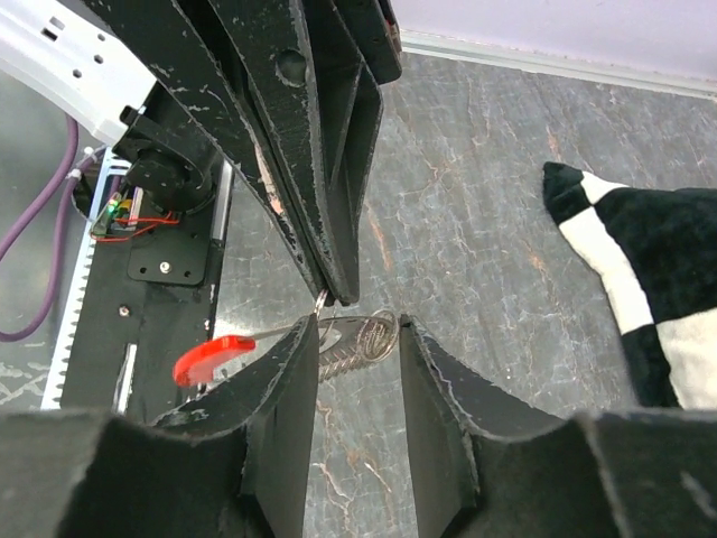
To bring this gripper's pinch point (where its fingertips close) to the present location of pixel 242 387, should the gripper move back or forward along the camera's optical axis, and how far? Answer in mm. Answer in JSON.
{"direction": "back", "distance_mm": 59}

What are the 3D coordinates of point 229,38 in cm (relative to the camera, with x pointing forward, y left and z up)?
(12.2, 3.3, 5.8)

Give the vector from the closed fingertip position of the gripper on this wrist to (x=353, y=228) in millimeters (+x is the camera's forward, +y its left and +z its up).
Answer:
(22, 2, 32)

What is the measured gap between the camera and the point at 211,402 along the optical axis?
83 mm

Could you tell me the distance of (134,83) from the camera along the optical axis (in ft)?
1.121

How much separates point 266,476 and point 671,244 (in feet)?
1.598

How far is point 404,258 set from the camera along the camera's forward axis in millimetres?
507

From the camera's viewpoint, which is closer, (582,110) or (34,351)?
(34,351)

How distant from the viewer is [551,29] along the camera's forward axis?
659 mm

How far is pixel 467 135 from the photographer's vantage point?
0.573 metres

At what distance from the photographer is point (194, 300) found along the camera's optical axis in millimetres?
456

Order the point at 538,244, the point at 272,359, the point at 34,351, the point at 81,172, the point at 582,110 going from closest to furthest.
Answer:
the point at 272,359 → the point at 34,351 → the point at 81,172 → the point at 538,244 → the point at 582,110

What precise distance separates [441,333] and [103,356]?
1.029 feet

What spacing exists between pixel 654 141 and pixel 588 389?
34.7 cm

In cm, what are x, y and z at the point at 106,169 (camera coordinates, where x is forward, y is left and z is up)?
(48.8, 25.3, 10.0)

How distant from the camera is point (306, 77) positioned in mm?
124

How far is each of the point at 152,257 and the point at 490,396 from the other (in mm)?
429

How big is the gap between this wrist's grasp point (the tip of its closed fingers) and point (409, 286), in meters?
0.351

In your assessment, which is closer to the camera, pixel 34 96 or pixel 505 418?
pixel 505 418

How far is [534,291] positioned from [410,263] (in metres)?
0.139

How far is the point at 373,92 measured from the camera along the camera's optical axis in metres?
0.176

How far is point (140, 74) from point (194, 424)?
0.343 metres

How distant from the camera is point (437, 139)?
0.564m

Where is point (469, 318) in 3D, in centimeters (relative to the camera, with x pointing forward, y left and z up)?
(49.5, -11.4, -5.1)

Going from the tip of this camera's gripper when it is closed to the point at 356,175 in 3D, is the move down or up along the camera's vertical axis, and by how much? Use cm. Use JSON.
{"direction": "up", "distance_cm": 5.1}

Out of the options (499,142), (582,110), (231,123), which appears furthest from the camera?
(582,110)

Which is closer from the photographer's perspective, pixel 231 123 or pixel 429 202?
pixel 231 123
